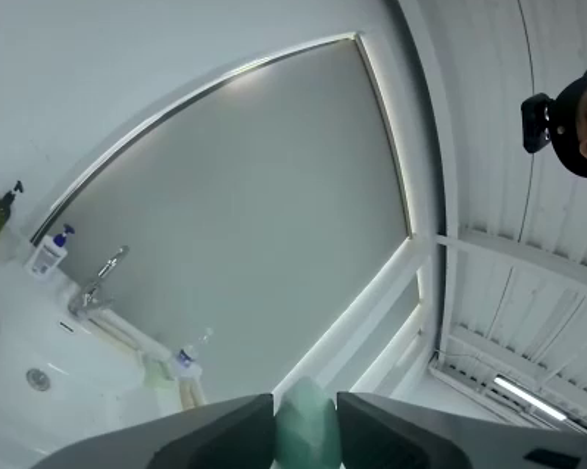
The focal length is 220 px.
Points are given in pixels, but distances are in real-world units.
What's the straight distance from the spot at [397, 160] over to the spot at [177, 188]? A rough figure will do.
About 1.4 m.
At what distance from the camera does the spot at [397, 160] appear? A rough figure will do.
Roughly 1.5 m from the viewpoint.
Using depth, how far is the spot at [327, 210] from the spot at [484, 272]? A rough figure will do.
Around 1.9 m, point to point.
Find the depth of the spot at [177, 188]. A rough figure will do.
I'd estimate 0.8 m.
